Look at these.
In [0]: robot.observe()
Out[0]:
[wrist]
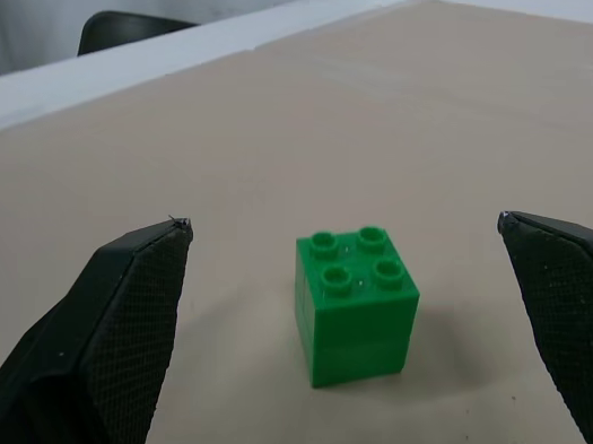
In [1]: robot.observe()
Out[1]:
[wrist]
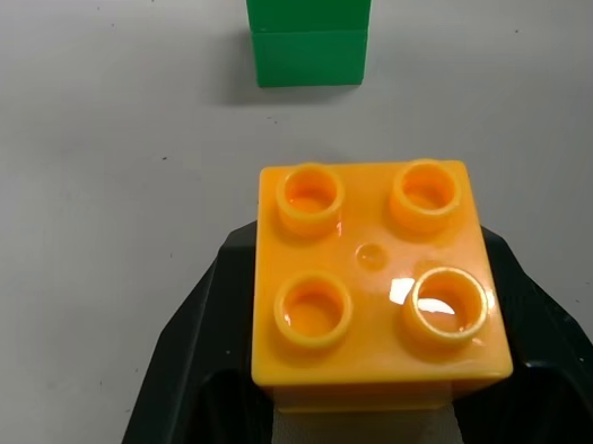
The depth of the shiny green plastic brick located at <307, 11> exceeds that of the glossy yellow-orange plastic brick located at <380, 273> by 0.05 m.
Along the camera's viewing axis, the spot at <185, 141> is 0.13 m out.
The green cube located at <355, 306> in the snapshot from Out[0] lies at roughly 0.13 m from the camera.
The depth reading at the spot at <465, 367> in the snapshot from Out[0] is 0.15 m.
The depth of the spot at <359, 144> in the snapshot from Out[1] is 0.13 m.
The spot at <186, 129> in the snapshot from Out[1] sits 0.13 m from the camera.
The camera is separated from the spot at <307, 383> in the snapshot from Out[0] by 0.15 m.
